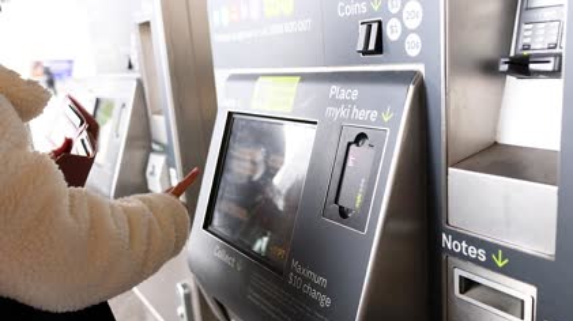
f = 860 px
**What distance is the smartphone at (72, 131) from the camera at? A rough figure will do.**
around 6 ft

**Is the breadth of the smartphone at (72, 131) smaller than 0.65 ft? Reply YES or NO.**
YES

